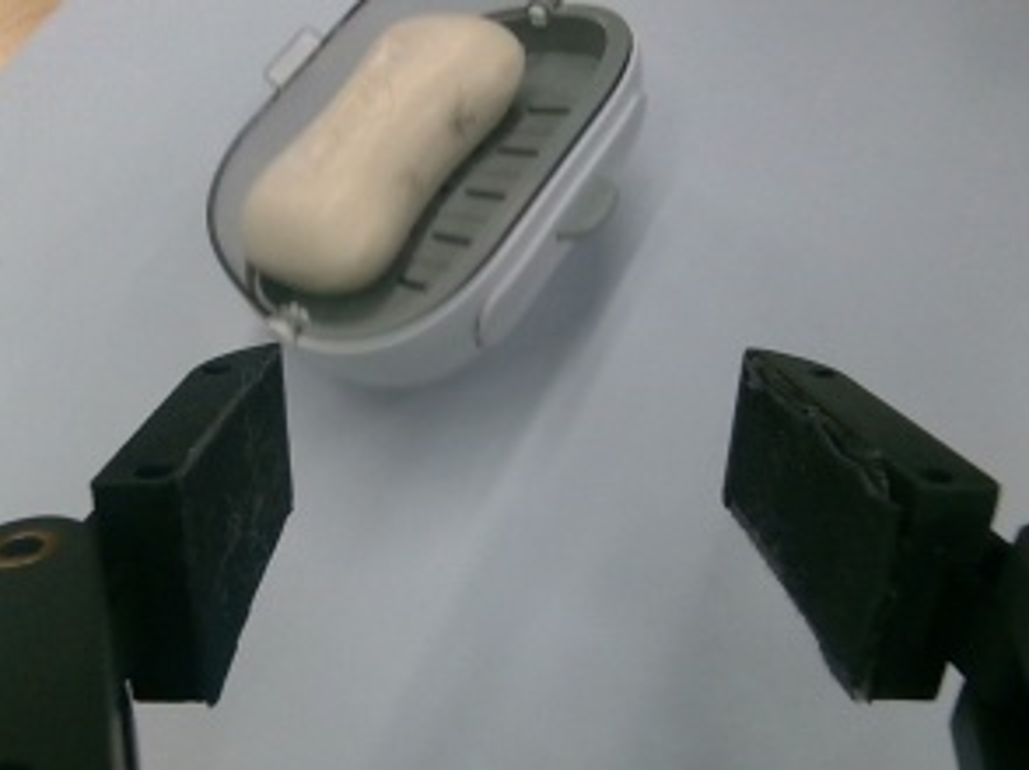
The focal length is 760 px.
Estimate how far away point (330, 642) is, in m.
0.211
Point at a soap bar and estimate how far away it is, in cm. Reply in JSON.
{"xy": [344, 187], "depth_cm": 18.8}
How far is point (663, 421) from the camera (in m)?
0.227
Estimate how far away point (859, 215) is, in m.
0.246
